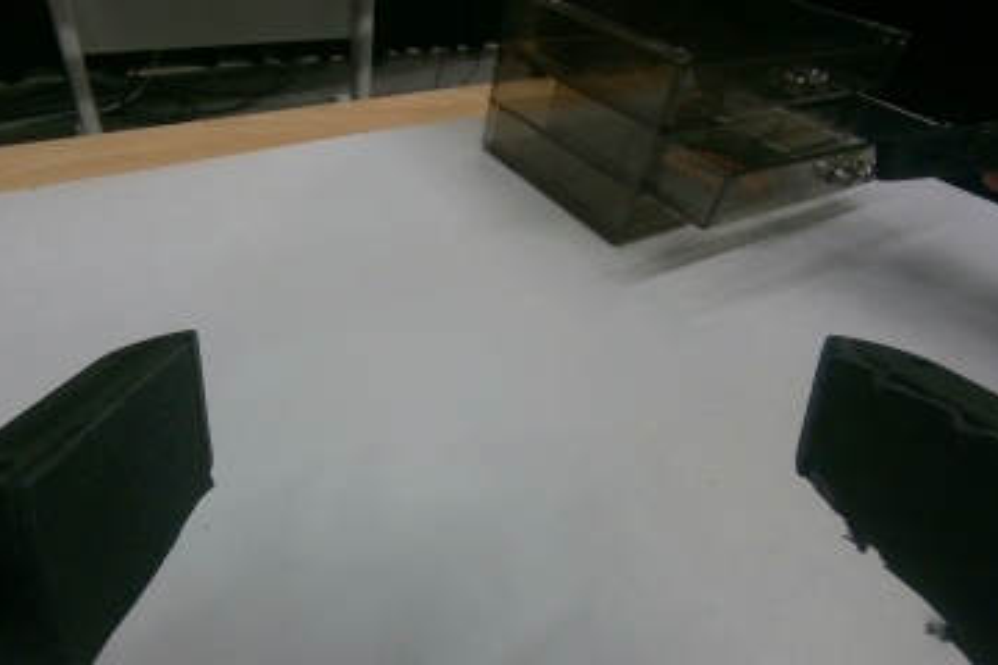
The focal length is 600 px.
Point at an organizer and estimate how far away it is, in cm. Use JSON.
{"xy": [686, 112], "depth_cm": 30.2}
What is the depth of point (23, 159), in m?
0.356
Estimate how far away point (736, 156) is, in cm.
35.3
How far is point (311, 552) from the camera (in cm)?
18.6
